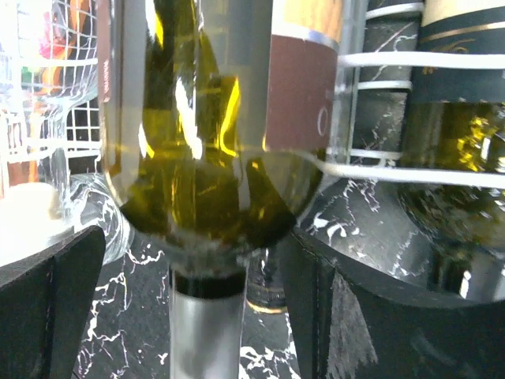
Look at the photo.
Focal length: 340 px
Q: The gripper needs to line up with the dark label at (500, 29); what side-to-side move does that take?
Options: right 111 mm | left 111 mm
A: right 111 mm
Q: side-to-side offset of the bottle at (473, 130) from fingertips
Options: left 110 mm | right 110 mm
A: right 110 mm
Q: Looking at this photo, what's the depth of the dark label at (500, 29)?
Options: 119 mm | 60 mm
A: 119 mm
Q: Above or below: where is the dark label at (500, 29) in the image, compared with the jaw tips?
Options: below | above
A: above
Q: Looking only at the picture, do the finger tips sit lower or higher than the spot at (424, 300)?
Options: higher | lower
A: higher
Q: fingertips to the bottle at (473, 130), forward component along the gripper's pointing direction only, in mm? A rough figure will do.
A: 19 mm
